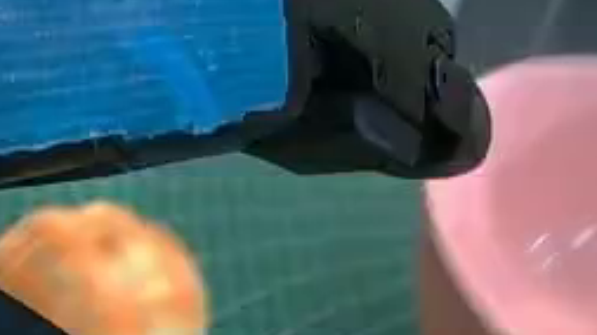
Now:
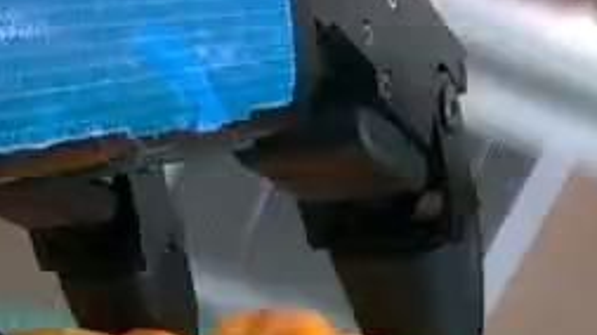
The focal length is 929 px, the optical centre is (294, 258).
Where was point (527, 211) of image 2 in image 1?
out of view
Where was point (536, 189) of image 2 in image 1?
out of view
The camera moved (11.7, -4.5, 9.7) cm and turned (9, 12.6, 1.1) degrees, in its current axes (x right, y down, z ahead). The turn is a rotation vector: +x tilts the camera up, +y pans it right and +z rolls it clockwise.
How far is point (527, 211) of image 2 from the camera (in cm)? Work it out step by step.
Same point in image 1: out of view, so can't triangulate
Depth ~ 132.4 cm
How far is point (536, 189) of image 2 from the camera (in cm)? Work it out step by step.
Same point in image 1: out of view, so can't triangulate
Depth ~ 129.9 cm
